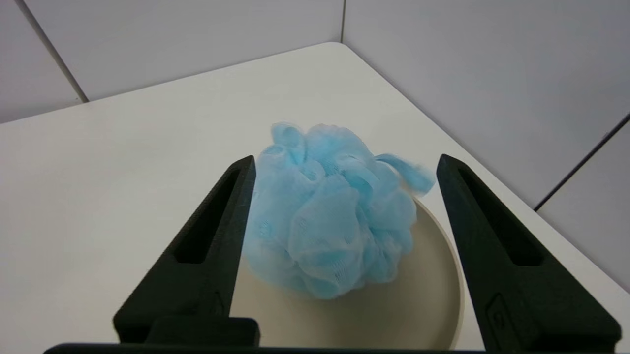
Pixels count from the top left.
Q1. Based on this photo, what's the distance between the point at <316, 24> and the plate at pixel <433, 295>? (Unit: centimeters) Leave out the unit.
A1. 47

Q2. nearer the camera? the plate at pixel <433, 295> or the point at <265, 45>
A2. plate at pixel <433, 295>

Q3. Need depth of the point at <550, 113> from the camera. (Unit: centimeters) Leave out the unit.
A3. 30

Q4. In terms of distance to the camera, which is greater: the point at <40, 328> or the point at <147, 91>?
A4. point at <147, 91>

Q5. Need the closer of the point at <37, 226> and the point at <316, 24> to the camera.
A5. point at <37, 226>

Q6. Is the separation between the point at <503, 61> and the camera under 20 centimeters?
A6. No

